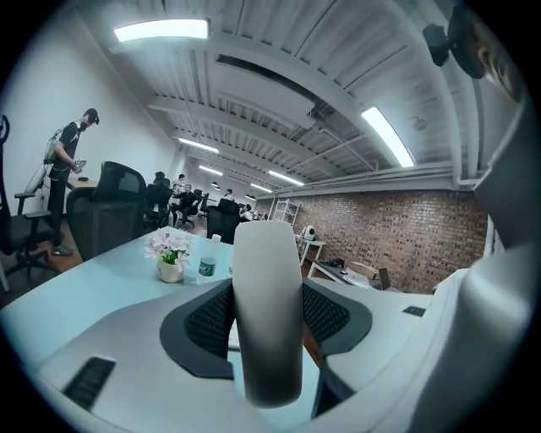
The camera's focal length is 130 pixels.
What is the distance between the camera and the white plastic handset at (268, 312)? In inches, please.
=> around 3.1 in
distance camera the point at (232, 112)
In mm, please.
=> around 2295 mm
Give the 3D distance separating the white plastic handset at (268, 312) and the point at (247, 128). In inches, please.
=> around 124.8 in
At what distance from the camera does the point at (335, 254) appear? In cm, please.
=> around 328.5 cm
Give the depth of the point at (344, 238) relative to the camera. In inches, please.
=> around 125.5 in
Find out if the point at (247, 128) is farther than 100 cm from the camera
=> yes
